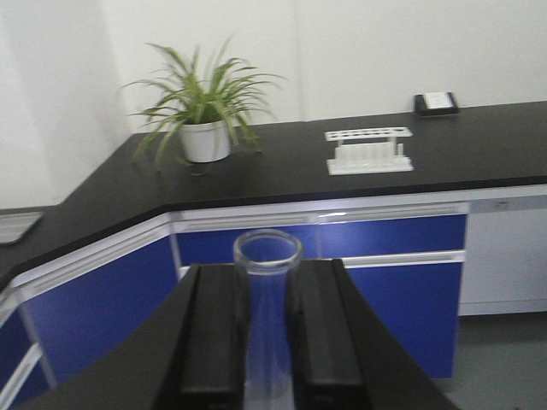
Which is nearer to the camera, would you say: the surface at (155, 357) or the surface at (70, 143)?
Answer:
surface at (155, 357)
In this photo, does the surface at (428, 16) lie less than 8 ft from the point the shot was taken from? Answer yes or no.
Answer:
Yes.
If I'm looking through this camera, how far away is the surface at (468, 342)? Measure in feet.
Answer:
5.2
How long would a straight line from the surface at (70, 143) to the surface at (428, 16) be? Measure in feet.
Answer:
4.3
depth of the surface at (101, 63)
Measure in feet.
Answer:
4.8
